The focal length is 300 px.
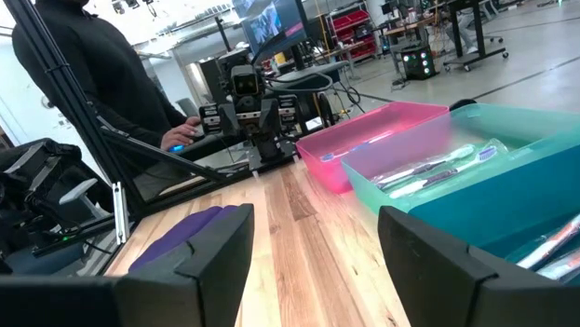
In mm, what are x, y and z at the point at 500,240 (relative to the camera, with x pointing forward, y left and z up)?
(310, -219, -80)

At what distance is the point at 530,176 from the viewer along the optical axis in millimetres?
304

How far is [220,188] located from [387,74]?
5.121 meters

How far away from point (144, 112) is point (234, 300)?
1038 mm

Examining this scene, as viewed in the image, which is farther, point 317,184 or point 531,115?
point 317,184

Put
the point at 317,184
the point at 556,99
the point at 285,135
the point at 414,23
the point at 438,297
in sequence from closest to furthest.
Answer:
the point at 438,297, the point at 317,184, the point at 285,135, the point at 556,99, the point at 414,23

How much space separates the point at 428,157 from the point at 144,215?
665 millimetres

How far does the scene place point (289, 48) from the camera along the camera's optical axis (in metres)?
1.225

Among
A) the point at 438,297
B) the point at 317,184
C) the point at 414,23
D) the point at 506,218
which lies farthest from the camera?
the point at 414,23

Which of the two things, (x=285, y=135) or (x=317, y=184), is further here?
(x=285, y=135)

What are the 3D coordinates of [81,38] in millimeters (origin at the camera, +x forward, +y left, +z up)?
(824, 576, 344)

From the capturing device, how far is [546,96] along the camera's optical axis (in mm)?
2753

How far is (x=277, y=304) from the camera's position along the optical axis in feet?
1.108

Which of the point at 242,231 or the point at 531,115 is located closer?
the point at 242,231

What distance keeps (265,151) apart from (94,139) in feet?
1.284

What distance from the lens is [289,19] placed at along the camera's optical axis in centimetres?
102.7

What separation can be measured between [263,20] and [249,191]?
32.67 inches

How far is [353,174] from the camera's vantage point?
17.54 inches

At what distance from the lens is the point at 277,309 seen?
1.084ft

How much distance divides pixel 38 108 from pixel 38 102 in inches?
2.65

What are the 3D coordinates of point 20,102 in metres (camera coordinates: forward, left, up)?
(3.232, 2.919, 0.656)

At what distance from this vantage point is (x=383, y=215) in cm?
10.3

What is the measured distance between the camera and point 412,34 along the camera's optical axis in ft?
16.100
